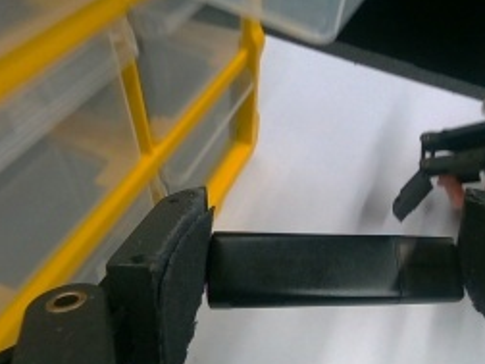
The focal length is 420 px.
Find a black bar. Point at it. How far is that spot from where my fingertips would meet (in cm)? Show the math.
Where the fingertips would meet: at (334, 218), depth ≈ 11.4 cm
Black bar: at (272, 270), depth ≈ 8.6 cm
Ahead = object depth - fingertip depth = 8.6 - 11.4 = -2.8 cm
Right of the fingertips ≈ -1.5 cm
Down from the fingertips ≈ 0.9 cm
Distance = sqrt(ahead^2 + right^2 + down^2) = sqrt((-2.8)^2 + (-1.5)^2 + 0.9^2) = 3.3 cm
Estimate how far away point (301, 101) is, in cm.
46.5
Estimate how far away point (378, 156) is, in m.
0.43
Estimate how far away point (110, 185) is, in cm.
21.0
